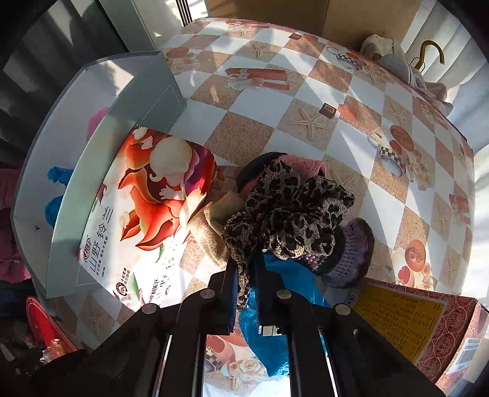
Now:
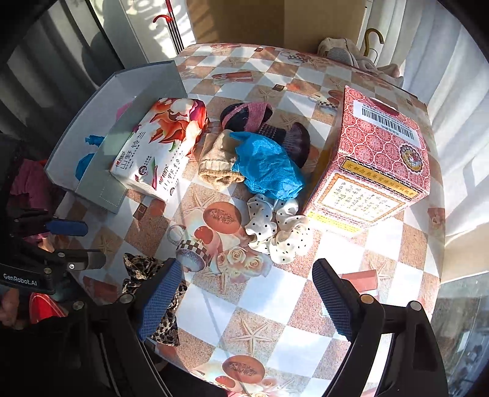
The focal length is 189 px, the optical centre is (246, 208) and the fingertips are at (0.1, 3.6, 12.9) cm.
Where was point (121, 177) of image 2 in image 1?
[95, 276]
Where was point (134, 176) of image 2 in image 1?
[112, 292]
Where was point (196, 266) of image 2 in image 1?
[205, 368]
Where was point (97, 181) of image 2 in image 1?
[67, 268]
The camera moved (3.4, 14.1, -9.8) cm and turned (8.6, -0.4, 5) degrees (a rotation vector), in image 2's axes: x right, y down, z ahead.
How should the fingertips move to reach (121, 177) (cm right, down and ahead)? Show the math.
Match in image 1: (95, 276)
Lens distortion: too large to triangulate
Depth by eye ≈ 21.8 cm
Right of the camera ≈ -17.3 cm
Down from the camera ≈ -4.4 cm
Offset = (right, down, depth) - fingertips = (-17.3, -4.4, 21.8) - (0.1, 3.6, 12.9) = (-17.4, -8.0, 8.9) cm
Is that point where the fingertips would close? no
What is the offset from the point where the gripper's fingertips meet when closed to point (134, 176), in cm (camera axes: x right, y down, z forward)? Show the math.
Match in image 1: (112, 292)
Lens distortion: too large to triangulate
Depth by eye ≈ 20.7 cm
Right of the camera ≈ -14.2 cm
Down from the camera ≈ -4.0 cm
Offset = (right, down, depth) - fingertips = (-14.2, -4.0, 20.7) - (0.1, 3.6, 12.9) = (-14.3, -7.6, 7.8) cm
Is that point where the fingertips would close? no
